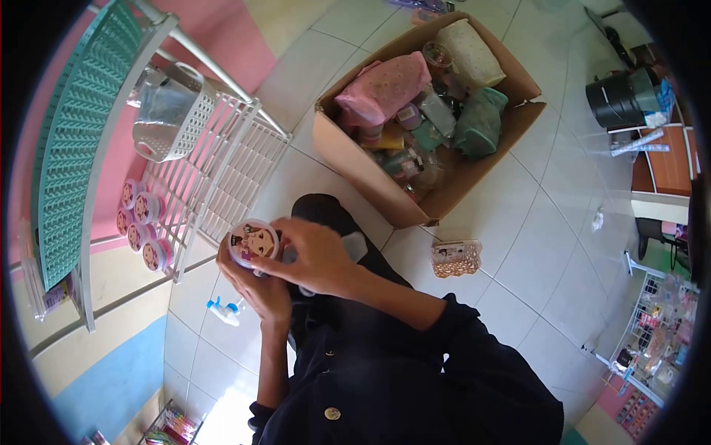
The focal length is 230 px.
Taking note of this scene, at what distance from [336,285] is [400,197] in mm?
254

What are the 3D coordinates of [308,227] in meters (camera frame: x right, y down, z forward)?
(-0.057, -0.003, 0.264)

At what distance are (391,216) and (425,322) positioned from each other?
286 mm

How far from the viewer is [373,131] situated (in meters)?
0.503

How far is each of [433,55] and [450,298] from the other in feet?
2.063

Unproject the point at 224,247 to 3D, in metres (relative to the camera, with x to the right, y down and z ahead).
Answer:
(-0.161, 0.021, 0.243)

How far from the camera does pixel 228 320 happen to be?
466mm

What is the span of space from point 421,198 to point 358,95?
33.6 cm

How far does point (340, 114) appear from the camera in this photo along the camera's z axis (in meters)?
0.480

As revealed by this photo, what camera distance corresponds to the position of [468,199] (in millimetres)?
646

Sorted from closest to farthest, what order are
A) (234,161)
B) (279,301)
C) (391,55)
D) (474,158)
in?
(279,301), (391,55), (474,158), (234,161)

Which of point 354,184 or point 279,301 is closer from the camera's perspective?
point 279,301

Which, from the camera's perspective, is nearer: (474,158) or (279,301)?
(279,301)

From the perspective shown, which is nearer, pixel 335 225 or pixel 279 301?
pixel 279 301

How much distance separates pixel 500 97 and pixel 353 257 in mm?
567

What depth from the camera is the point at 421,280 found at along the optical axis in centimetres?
65.7

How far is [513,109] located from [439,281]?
0.620 meters

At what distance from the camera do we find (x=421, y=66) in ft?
1.274

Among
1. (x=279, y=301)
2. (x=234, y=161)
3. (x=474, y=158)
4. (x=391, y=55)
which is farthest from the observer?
(x=234, y=161)

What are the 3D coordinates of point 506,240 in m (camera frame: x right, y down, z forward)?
(0.518, 0.036, 0.665)

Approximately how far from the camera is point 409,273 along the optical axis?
2.132 ft

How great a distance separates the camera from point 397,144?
54.1cm

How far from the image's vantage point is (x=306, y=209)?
535 millimetres
